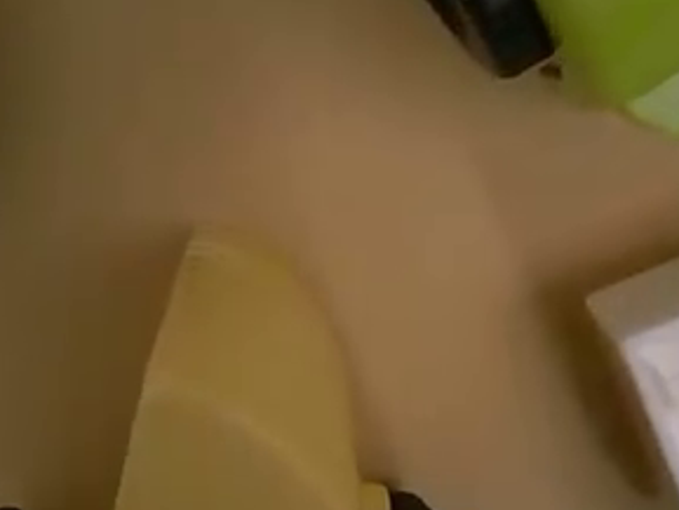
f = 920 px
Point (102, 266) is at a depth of 3.5 in.
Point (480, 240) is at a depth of 3.6 in.
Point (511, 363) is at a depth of 3.8 in.
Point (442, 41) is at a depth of 3.3 in.
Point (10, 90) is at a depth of 3.3 in.
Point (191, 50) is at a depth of 3.3 in.
